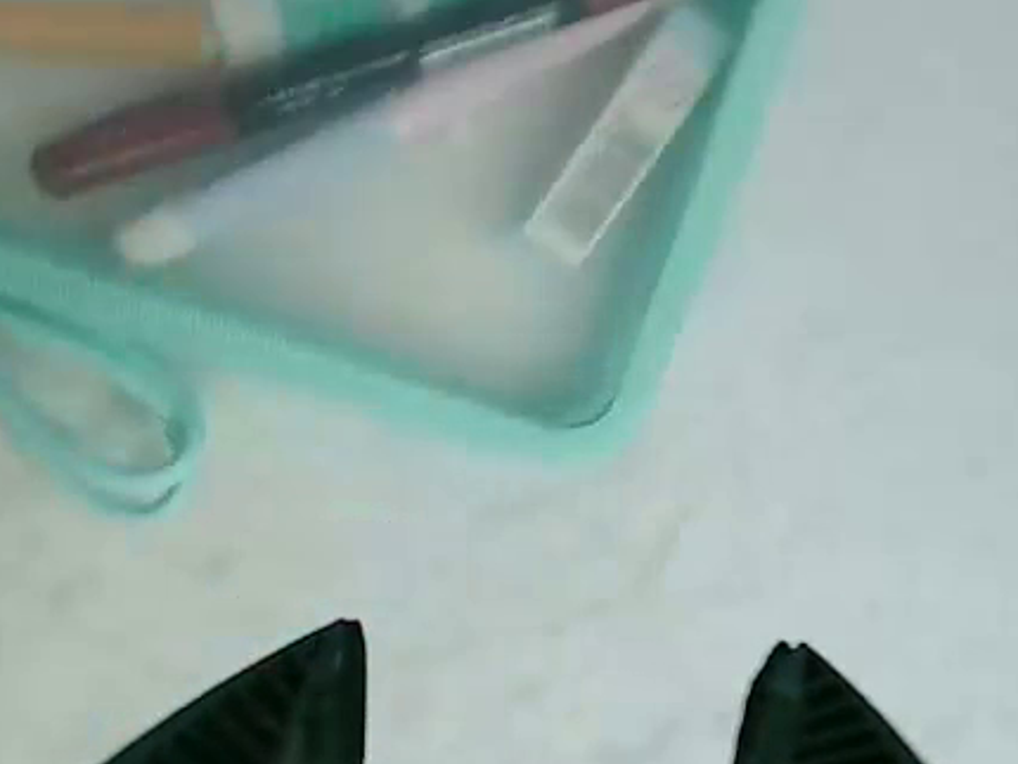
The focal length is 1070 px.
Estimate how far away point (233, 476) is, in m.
0.25
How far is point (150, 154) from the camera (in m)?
0.23
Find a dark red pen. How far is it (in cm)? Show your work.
Location: (330, 81)
Opposite edges: (362, 35), (381, 96)
Apparent size = sqrt((381 - 362)**2 + (96 - 35)**2) = 64 px
Real size ~ 1.3 cm
Distance = focal length * real size / apparent size = 1070 * 1.3 / 64 = 21.7 cm
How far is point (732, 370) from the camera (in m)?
0.26
